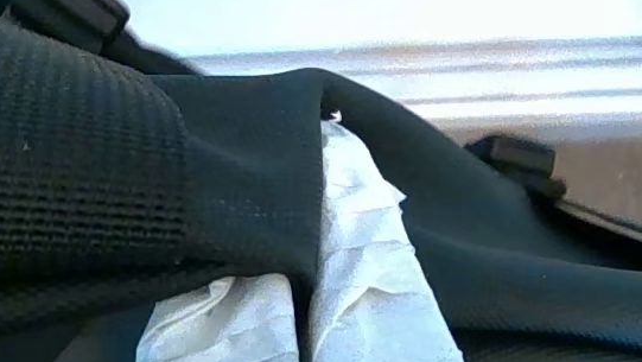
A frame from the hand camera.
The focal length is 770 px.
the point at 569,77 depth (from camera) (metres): 0.974
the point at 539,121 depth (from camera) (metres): 0.931
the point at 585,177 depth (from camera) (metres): 0.995
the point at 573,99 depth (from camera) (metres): 0.966
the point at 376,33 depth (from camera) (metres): 0.962
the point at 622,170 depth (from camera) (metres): 1.012
